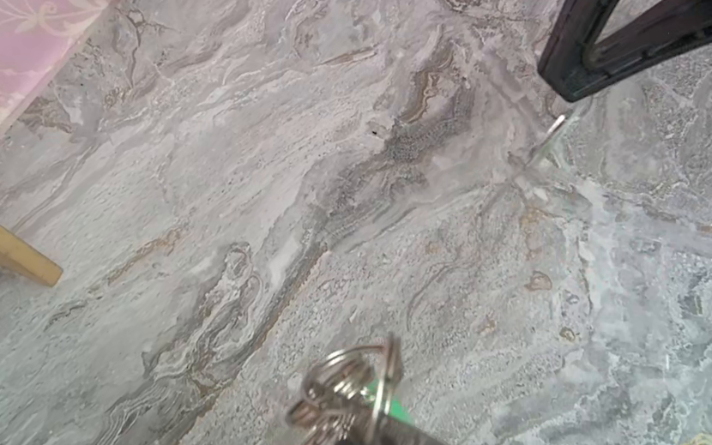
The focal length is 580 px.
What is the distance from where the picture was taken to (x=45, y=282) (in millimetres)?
465

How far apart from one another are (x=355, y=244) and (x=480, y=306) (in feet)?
0.317

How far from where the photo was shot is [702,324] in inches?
13.44

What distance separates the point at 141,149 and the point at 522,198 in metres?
0.330

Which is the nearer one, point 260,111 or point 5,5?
point 260,111

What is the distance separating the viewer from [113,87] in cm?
56.3

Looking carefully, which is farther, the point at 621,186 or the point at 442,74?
the point at 442,74

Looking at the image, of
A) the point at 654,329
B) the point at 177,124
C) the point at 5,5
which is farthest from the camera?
the point at 5,5

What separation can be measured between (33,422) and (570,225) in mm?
385

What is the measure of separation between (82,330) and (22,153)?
206mm

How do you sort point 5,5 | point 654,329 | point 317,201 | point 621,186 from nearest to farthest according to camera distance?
point 654,329
point 621,186
point 317,201
point 5,5

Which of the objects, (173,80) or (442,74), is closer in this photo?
(442,74)

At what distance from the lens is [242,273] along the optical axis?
43.2 cm

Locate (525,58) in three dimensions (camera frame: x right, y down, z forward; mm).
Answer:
(138, -127, 457)

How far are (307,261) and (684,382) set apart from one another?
0.242m

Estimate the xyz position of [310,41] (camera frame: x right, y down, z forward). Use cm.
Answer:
(-4.3, -16.1, 52.6)

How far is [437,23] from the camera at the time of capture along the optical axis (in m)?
0.498

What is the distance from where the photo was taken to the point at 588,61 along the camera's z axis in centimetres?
19.1

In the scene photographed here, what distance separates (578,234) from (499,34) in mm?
183

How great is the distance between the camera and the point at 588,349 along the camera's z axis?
0.351 m

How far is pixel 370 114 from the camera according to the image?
0.470 metres

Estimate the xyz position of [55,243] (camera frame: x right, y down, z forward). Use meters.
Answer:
(-0.248, 0.012, 0.490)

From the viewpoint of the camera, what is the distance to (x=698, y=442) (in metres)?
0.318
